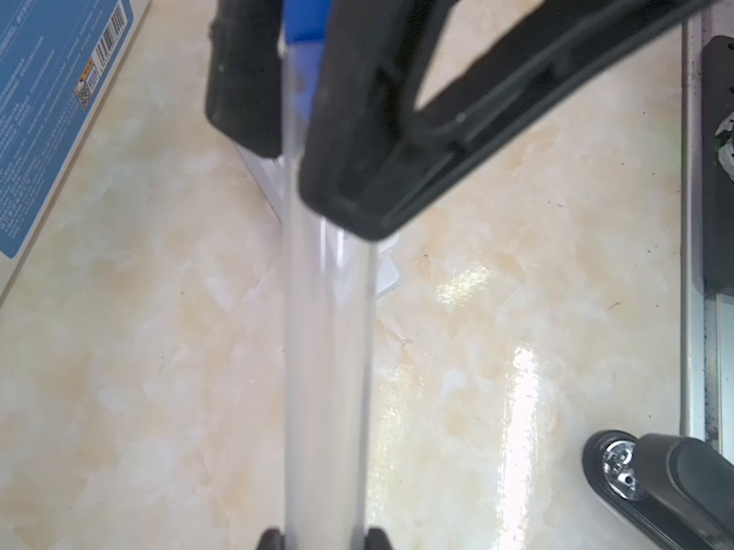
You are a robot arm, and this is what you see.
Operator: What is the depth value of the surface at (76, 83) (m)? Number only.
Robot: 0.284
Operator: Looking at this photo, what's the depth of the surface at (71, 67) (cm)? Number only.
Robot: 27.4
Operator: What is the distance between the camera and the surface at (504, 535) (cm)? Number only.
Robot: 27.0
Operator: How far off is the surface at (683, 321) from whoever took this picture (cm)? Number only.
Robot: 32.8
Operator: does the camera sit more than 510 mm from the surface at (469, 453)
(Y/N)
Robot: N
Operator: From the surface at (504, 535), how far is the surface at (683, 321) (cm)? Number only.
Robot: 17.2
